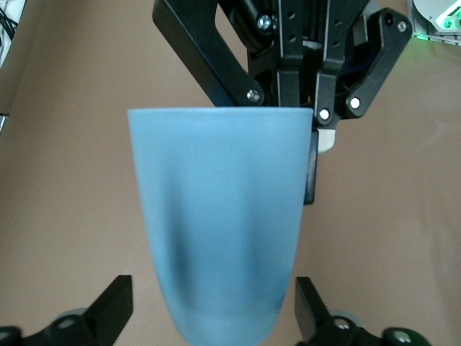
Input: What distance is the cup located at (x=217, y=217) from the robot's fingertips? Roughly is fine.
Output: Around 8 cm.
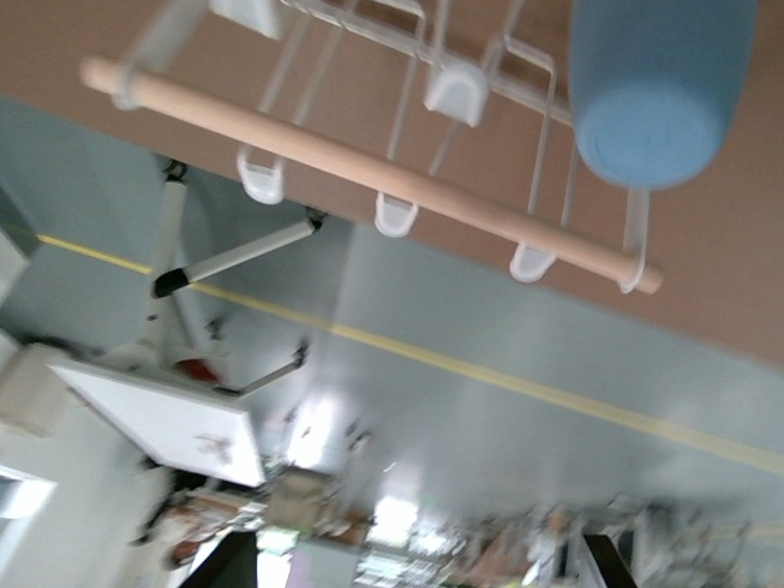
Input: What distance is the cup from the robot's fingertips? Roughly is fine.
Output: Around 17 cm.
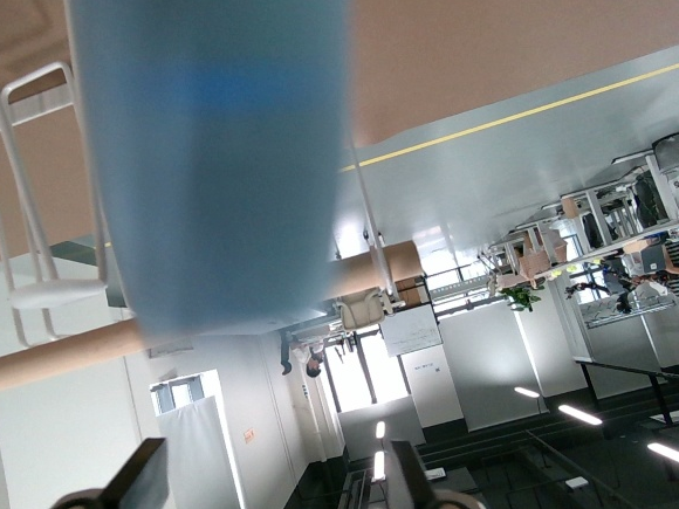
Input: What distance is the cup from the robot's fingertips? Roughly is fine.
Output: Around 10 cm.
